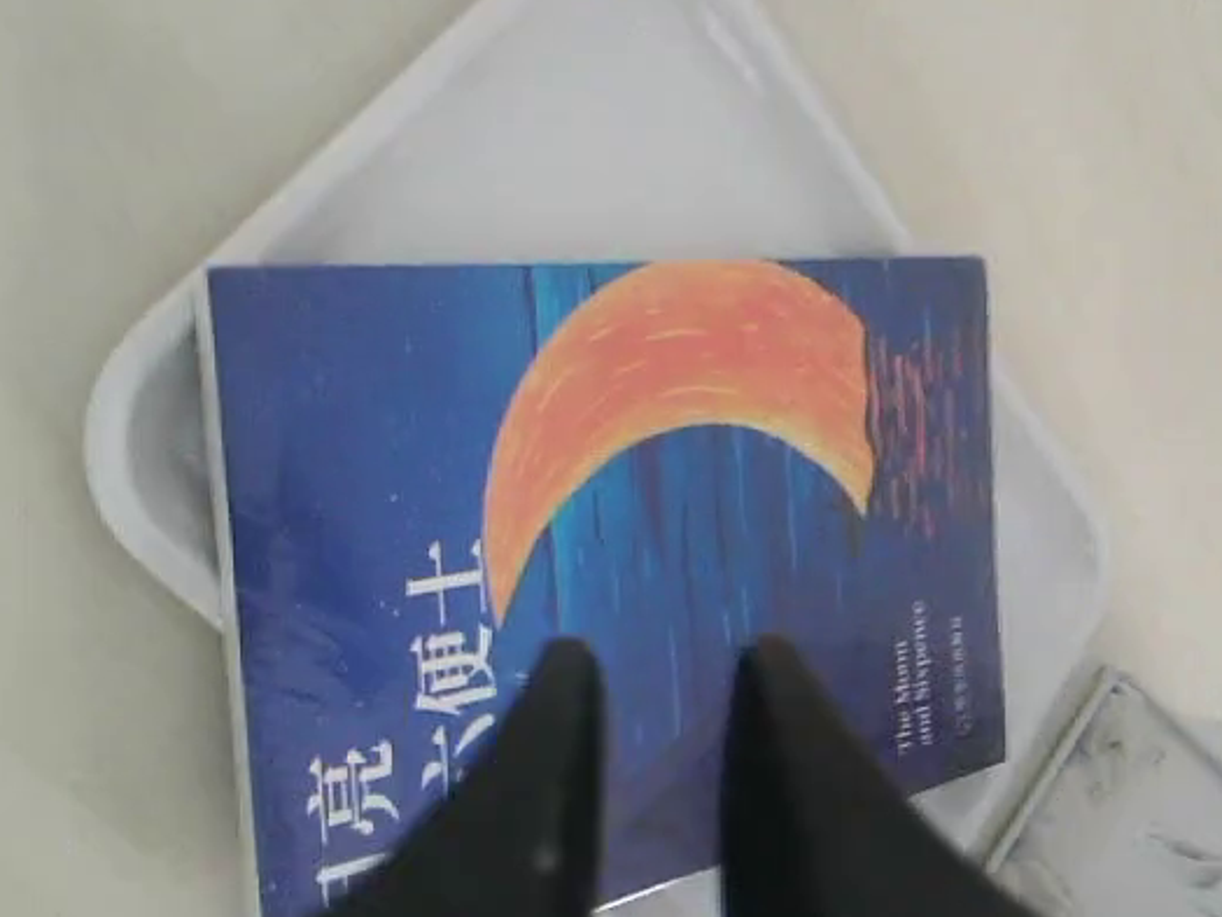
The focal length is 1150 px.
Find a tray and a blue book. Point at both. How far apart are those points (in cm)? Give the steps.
Tray: pixel (623, 73), depth ≈ 28.8 cm
Blue book: pixel (665, 463), depth ≈ 26.6 cm
Offset in the image plane ≈ 9.7 cm
Depth offset = 28.8 - 26.6 = 2.2 cm
Straight-line distance = √(offset in the image plane² + depth offset²) = √(9.7² + 2.2²) = 9.9 cm
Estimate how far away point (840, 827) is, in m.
0.081
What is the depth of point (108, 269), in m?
0.226
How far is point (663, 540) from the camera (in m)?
0.266
